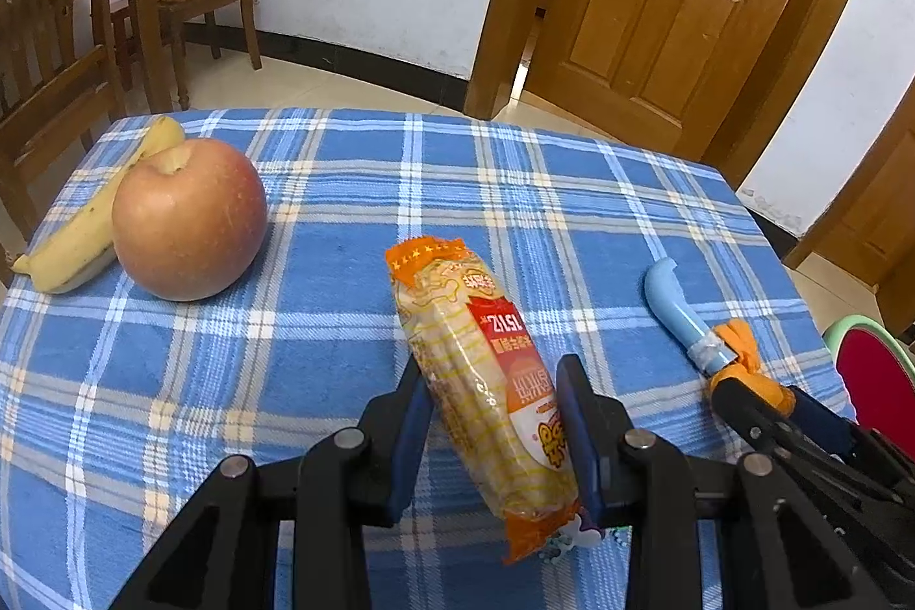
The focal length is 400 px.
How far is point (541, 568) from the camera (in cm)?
11.0
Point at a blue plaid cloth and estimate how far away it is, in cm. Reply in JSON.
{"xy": [207, 383], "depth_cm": 12.0}
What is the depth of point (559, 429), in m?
0.098
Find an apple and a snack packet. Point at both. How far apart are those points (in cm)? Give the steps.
Apple: pixel (189, 210), depth ≈ 11.1 cm
Snack packet: pixel (489, 381), depth ≈ 9.6 cm
Gap in the image plane ≈ 11.9 cm
Depth gap = 11.1 - 9.6 = 1.5 cm
Total distance = √(gap in the image plane² + depth gap²) = √(11.9² + 1.5²) = 12.0 cm
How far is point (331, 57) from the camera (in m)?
1.324
